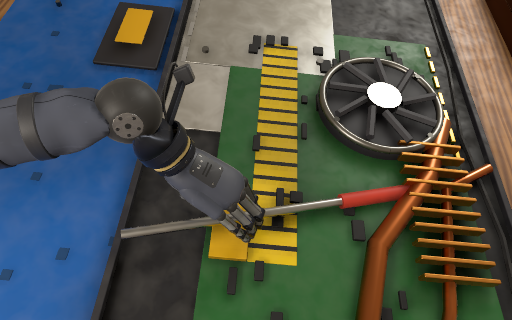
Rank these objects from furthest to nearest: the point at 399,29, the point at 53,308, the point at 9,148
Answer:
1. the point at 399,29
2. the point at 53,308
3. the point at 9,148

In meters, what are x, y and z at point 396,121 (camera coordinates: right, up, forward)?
(0.271, 0.074, 0.699)

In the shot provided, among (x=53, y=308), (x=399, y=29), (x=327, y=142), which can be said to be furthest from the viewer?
(x=399, y=29)

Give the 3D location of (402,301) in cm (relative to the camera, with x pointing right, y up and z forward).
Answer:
(22.1, -21.4, 54.7)

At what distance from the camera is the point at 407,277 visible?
1.889 feet

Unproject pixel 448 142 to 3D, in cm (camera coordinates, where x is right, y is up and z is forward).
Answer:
(38.9, 3.5, 73.3)

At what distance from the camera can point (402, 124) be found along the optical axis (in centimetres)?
72.3

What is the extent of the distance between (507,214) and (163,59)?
75.6cm

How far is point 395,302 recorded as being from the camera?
55.3cm

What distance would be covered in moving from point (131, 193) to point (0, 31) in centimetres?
55.8

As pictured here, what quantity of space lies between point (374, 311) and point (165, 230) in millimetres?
328

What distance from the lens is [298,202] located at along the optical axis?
62.5cm

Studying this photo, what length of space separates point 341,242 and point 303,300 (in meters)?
0.116

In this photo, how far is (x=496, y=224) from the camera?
639 millimetres

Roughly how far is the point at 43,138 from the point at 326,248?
432 mm

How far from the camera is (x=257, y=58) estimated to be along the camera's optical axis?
0.821 m

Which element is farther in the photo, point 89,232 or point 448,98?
point 448,98

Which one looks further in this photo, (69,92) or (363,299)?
(363,299)

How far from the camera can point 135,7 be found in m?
0.899

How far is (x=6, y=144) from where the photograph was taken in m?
0.359

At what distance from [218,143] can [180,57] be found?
0.805ft

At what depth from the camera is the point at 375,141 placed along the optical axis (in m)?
0.694

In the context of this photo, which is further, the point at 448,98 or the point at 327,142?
the point at 448,98
